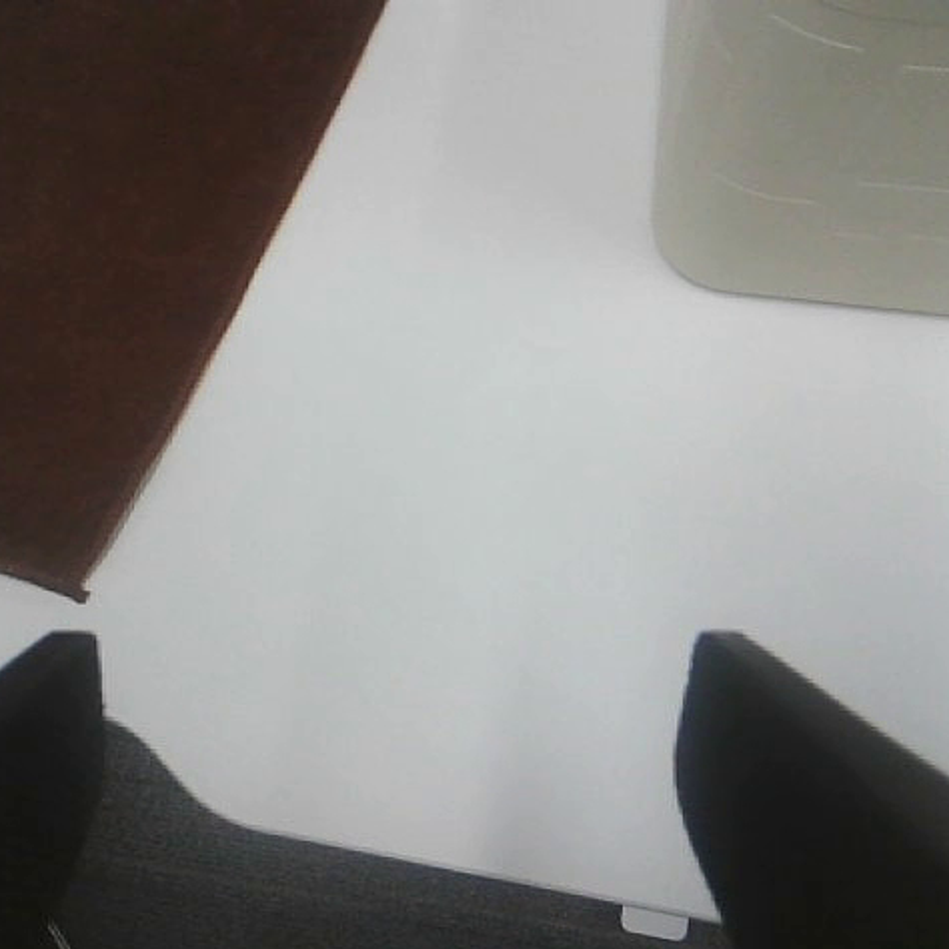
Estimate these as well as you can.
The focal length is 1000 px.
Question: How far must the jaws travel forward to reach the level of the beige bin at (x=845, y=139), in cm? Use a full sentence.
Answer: Ignoring sideways offset, the beige bin is ahead of the fingertips along the gripper's axis by 19.8 centimetres.

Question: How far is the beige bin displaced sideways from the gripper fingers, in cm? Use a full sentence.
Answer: The sideways correction needed to align the end effector with the beige bin is 13.4 centimetres to the right.

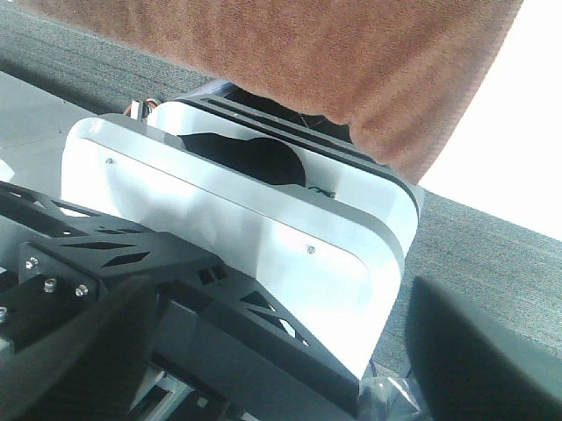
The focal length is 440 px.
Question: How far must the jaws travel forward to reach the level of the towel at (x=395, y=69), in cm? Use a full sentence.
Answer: Ignoring sideways offset, the towel is ahead of the fingertips along the gripper's axis by 14.7 centimetres.

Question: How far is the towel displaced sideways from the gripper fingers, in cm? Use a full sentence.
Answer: The sideways correction needed to align the end effector with the towel is 6.5 centimetres to the right.

